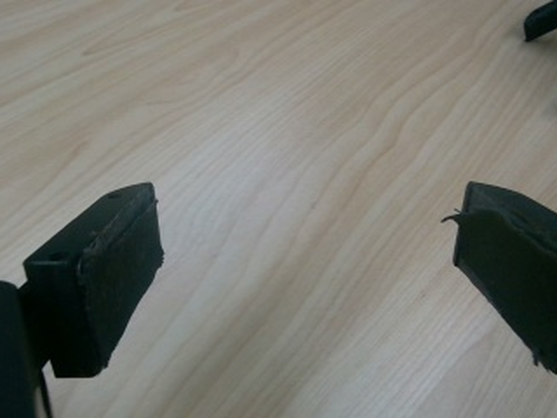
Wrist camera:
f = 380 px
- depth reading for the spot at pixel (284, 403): 168 millimetres.
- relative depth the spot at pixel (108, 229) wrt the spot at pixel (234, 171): -146 millimetres.
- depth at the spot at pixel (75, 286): 66 millimetres.
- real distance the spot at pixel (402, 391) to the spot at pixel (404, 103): 182 millimetres.
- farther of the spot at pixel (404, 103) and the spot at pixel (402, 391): The spot at pixel (404, 103).
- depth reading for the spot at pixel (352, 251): 205 millimetres.
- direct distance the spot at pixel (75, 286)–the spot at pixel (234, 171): 160 millimetres.
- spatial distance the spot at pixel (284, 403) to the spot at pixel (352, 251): 83 millimetres.
